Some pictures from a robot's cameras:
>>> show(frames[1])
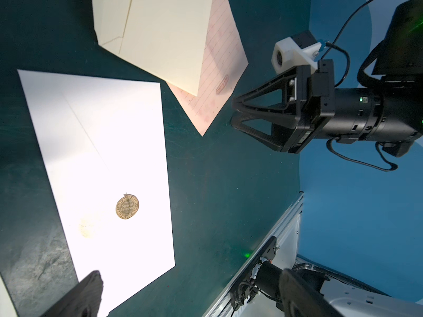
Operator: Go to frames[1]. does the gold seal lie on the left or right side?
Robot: left
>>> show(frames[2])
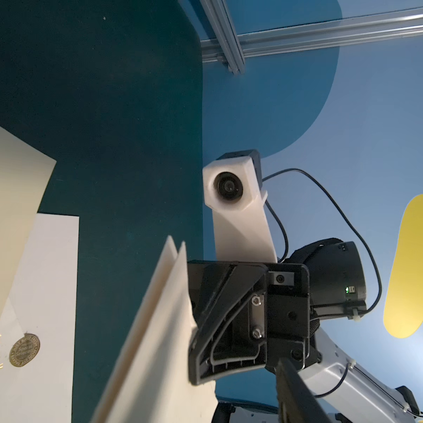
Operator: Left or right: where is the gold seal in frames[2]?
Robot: left
